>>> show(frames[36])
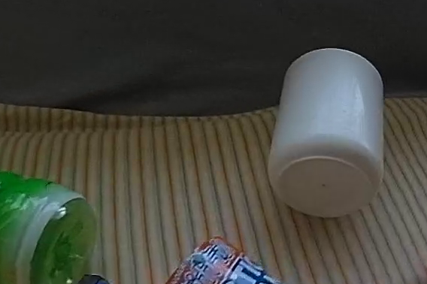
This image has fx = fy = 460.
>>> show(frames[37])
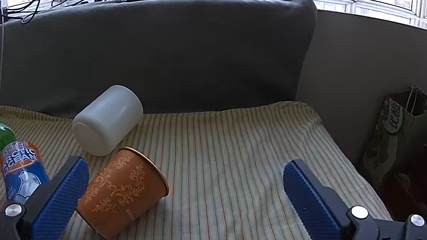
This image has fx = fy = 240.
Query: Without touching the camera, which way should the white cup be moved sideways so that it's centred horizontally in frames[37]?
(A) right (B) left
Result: (A)
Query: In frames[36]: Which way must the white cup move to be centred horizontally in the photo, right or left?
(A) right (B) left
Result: (B)
